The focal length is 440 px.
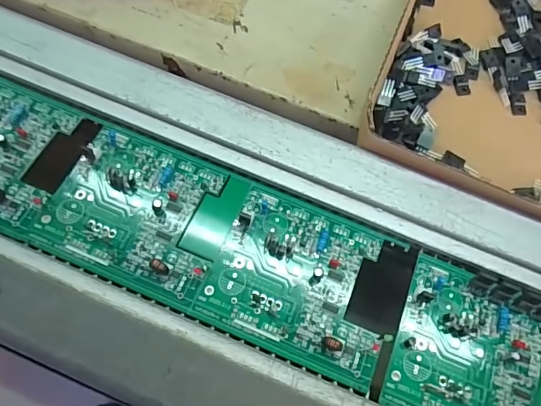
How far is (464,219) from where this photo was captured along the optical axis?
0.905ft

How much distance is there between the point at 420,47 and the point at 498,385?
0.793ft

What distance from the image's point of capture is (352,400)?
0.232 meters

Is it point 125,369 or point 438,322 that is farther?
point 438,322

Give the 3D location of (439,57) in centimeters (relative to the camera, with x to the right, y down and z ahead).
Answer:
(12.8, -10.9, 32.8)

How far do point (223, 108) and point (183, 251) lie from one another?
0.335 feet

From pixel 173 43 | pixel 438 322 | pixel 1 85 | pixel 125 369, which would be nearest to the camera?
pixel 125 369

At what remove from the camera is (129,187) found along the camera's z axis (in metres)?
0.281

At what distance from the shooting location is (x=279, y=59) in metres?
0.343

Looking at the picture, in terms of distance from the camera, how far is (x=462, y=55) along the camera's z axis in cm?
33.5

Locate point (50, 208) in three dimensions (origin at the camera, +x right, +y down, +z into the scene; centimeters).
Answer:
(-13.6, 0.3, 27.1)

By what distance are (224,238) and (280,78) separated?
0.459ft

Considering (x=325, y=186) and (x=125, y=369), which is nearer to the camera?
(x=125, y=369)

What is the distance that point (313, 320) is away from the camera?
255 mm

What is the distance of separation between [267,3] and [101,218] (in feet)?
0.720

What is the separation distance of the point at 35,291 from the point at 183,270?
8.0 cm

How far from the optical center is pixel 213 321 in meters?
0.251

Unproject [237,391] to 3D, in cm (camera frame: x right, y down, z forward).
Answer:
(-1.7, 9.7, 22.6)

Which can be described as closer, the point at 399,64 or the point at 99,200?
the point at 99,200

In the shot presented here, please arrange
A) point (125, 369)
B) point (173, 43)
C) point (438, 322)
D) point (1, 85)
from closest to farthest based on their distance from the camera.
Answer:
point (125, 369)
point (438, 322)
point (1, 85)
point (173, 43)

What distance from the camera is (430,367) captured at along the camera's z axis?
24.9cm

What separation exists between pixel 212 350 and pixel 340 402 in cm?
7.4

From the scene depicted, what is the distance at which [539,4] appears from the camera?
0.361m
